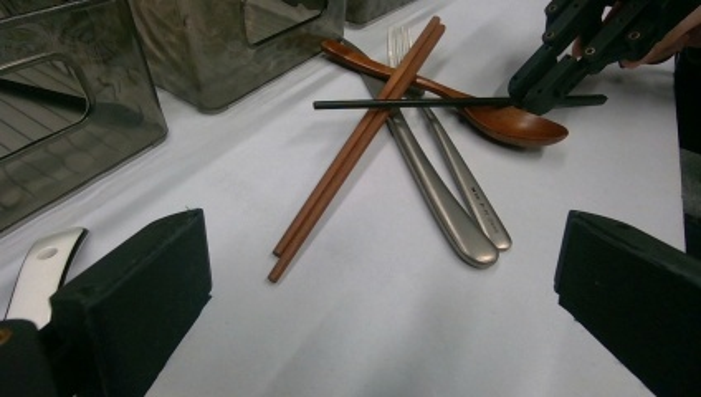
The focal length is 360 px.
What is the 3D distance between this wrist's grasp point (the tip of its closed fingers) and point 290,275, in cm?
6.0

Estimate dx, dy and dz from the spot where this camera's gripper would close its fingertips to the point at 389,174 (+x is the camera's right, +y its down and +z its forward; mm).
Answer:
(12, -21, 89)

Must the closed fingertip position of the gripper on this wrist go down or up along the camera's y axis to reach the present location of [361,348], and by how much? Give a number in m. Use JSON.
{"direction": "down", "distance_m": 0.050}

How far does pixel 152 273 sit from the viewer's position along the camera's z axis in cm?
6.5

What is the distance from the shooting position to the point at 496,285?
6.35 inches

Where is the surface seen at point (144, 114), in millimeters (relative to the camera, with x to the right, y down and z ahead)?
(-106, -43, 183)

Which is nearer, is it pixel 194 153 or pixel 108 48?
pixel 108 48

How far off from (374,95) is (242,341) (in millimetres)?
180

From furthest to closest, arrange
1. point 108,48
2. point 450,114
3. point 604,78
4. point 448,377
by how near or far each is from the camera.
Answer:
1. point 604,78
2. point 450,114
3. point 108,48
4. point 448,377

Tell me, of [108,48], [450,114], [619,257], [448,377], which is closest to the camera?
[619,257]

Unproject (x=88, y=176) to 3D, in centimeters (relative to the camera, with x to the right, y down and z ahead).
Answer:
(-12.6, -1.1, 17.1)

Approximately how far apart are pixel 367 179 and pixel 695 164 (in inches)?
9.03

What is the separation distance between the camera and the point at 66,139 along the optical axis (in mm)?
155

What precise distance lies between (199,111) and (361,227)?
0.128 m

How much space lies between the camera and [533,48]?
33.8cm

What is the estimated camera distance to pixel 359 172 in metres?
0.201

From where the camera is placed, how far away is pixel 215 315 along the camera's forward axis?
0.457 feet

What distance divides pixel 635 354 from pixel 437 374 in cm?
8.1

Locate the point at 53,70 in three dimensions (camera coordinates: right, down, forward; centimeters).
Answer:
(-18.9, -8.2, 22.6)

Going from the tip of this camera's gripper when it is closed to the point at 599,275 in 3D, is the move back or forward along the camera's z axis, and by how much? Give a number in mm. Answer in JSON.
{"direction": "back", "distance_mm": 43}

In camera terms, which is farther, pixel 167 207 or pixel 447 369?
pixel 167 207

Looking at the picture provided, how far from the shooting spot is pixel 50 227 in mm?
157

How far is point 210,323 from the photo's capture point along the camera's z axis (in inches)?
5.39

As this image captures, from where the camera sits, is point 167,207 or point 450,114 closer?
point 167,207

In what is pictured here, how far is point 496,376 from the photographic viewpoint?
135 mm

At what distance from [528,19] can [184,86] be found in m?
0.362

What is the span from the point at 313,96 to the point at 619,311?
215 millimetres
